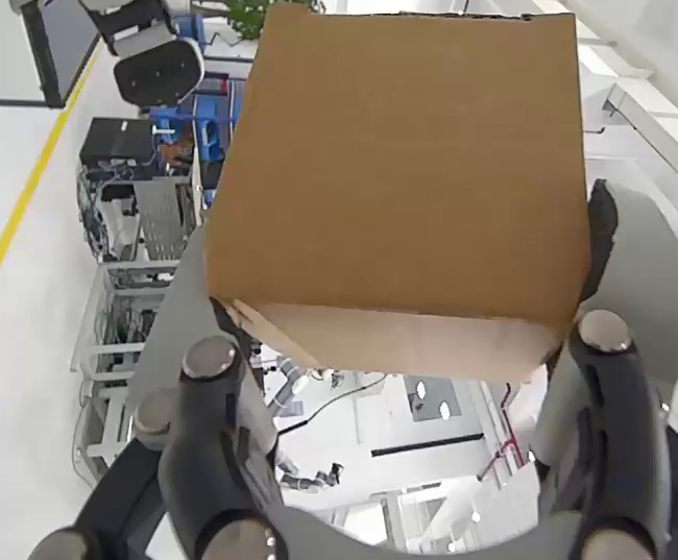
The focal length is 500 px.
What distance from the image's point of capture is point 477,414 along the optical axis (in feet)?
21.825

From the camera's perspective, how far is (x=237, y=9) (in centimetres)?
484.7

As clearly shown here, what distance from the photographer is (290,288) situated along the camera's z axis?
0.102m

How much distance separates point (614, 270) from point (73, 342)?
3.941m

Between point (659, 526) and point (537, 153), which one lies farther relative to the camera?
point (537, 153)

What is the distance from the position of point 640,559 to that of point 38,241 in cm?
342.8

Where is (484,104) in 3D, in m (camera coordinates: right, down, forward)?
(0.032, -0.040, 0.111)

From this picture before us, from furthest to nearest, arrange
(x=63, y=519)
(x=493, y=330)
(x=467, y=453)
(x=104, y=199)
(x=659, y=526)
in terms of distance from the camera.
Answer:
(x=467, y=453) → (x=104, y=199) → (x=63, y=519) → (x=493, y=330) → (x=659, y=526)

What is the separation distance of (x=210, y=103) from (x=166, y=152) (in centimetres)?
78.1

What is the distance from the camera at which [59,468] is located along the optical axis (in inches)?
133.96

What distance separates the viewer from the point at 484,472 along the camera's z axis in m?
6.592

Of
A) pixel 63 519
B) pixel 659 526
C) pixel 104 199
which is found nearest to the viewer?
pixel 659 526

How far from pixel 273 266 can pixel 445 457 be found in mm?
6975

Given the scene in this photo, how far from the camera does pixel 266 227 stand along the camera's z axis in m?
0.108

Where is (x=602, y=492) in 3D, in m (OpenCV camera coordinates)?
(0.035, 0.030, 0.066)

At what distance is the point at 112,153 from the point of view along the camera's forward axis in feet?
11.747

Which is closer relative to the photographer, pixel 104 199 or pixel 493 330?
pixel 493 330

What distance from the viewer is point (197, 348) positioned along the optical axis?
0.097m

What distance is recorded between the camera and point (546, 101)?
0.108m

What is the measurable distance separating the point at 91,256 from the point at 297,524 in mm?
4203

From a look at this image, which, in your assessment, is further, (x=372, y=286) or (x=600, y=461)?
(x=372, y=286)

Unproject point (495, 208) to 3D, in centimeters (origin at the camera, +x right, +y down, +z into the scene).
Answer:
(3.1, -1.4, 10.0)
